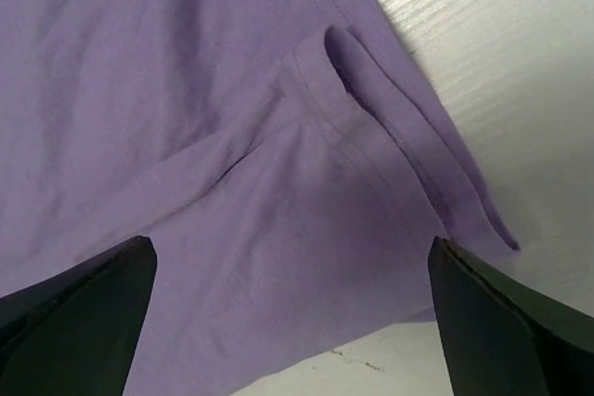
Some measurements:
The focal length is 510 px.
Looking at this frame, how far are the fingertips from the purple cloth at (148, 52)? Looks like 133 mm.
